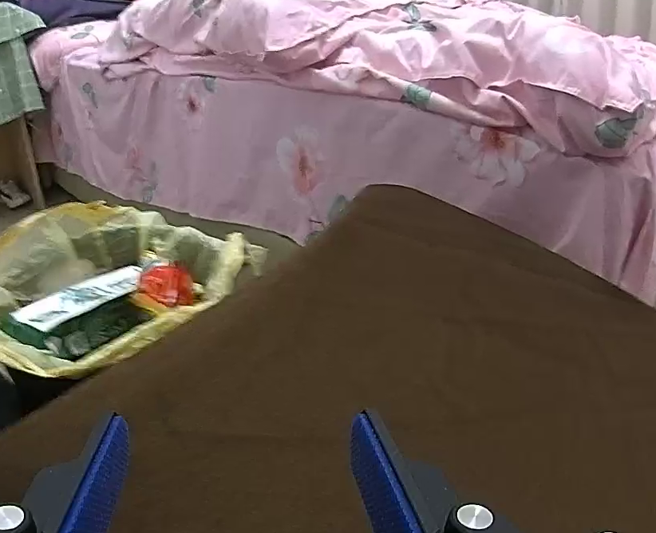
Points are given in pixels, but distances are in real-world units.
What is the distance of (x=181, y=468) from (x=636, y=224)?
0.516m

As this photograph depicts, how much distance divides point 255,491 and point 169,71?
2.933 ft

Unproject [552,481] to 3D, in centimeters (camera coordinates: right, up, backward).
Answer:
(13.2, -11.6, -24.0)

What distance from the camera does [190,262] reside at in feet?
1.476

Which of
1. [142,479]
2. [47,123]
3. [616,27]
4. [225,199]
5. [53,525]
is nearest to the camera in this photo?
[53,525]

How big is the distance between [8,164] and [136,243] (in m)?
1.664

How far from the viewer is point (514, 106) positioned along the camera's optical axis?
0.497 metres

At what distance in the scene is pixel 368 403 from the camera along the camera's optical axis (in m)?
0.273

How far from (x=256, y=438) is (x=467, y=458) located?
0.115 meters

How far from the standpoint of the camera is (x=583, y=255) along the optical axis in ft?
1.605

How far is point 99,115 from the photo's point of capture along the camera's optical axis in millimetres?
1197

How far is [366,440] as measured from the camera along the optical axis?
107 mm

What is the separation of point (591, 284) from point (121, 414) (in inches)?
15.73

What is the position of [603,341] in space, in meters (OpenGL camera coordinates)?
(0.224, -0.054, -0.349)

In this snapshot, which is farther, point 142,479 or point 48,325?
point 48,325

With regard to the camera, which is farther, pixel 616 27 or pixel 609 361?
pixel 616 27

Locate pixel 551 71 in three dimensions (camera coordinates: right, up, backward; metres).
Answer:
(0.239, 0.201, -0.448)

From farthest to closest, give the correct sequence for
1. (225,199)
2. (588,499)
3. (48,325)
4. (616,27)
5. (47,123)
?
(616,27) > (47,123) > (225,199) > (48,325) > (588,499)

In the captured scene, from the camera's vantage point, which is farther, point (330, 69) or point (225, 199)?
point (225, 199)

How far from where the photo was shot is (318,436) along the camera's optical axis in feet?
0.818

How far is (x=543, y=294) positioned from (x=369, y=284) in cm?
15.3

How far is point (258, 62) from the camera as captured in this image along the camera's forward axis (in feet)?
2.258

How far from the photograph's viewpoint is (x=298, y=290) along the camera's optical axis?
346 millimetres
